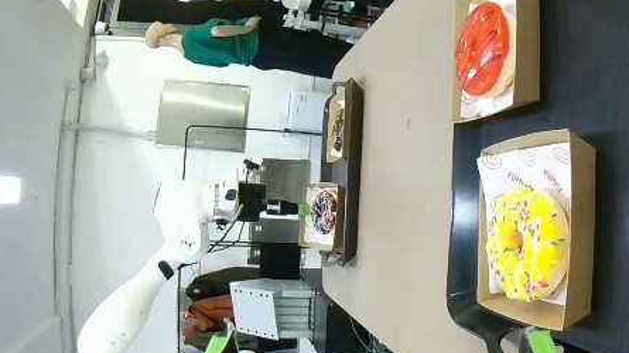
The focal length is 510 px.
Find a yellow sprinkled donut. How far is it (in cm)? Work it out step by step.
Pixel: (527, 225)
Opposite edges: (525, 299), (530, 188)
Span in the image = sqrt((530 - 525)^2 + (299 - 188)^2) = 111 px
Physical span: about 8.8 cm
Depth = focal length * physical span / span in the image = 510 * 8.8 / 111 = 40.4 cm
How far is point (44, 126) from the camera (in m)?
3.466
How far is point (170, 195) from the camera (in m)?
1.040
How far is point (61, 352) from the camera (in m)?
3.816
